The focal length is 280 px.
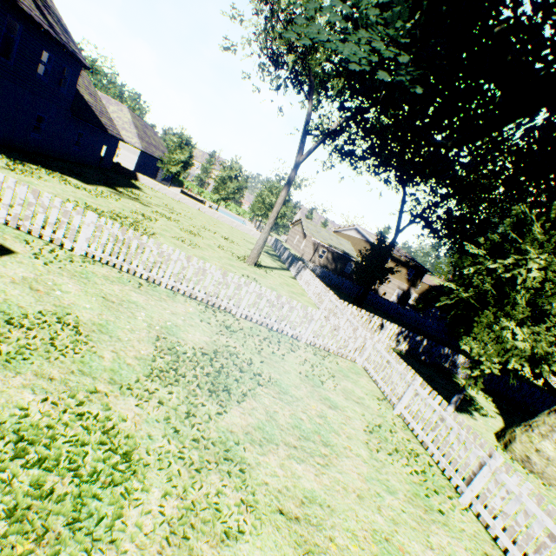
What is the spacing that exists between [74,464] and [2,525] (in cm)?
70

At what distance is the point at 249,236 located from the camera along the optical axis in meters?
34.5

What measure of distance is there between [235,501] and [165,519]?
868 millimetres

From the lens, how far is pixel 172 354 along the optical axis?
574cm

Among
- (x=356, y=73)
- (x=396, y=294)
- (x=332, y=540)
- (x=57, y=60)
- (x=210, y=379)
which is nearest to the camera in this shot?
(x=332, y=540)

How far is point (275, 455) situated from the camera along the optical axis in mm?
4590

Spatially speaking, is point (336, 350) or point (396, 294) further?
point (396, 294)

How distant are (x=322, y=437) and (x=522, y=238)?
8183 millimetres

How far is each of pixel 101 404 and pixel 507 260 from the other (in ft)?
34.8

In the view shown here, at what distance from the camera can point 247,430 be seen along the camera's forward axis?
4.80m

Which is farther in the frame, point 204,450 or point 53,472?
point 204,450

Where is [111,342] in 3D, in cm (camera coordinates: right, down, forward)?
(-313, 122, 524)

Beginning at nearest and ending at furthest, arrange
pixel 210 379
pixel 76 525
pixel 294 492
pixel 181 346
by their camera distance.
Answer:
pixel 76 525 → pixel 294 492 → pixel 210 379 → pixel 181 346

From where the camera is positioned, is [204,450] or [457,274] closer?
[204,450]

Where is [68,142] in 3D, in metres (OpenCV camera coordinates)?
(-16.56, -10.66, 21.94)

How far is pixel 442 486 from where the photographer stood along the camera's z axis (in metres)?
5.91

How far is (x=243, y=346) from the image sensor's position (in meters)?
7.47

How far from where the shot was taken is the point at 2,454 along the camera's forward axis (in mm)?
2875

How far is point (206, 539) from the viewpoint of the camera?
10.0ft

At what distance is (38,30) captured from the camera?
1546 centimetres

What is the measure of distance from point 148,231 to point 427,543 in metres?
14.3

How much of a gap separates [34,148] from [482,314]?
26878 mm

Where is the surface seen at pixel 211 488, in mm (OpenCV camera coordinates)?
(-859, 2723, 3594)
